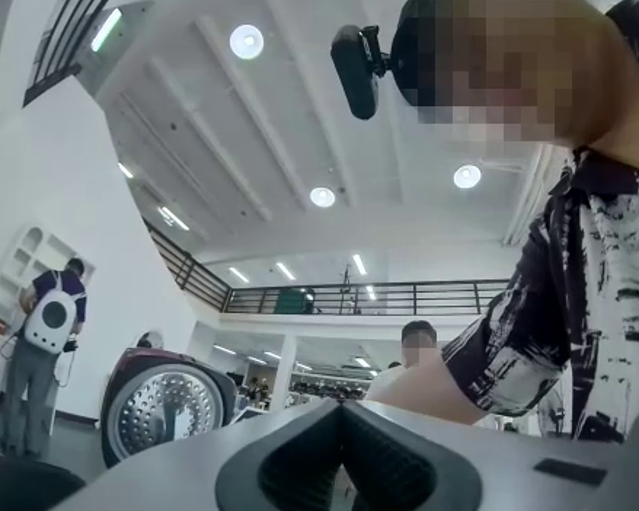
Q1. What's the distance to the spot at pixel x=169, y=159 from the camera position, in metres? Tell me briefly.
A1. It's 5.60 meters away.

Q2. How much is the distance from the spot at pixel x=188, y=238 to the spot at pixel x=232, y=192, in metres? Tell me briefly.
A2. Somewhere around 3.03 meters.

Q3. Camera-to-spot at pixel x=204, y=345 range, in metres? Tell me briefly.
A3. That's 6.45 meters.

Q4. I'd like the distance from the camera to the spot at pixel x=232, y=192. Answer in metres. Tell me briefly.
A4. That's 6.67 meters.

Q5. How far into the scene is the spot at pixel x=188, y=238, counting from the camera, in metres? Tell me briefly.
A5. Roughly 8.08 meters.

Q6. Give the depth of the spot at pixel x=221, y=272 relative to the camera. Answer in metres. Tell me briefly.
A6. I'd estimate 9.31 meters.

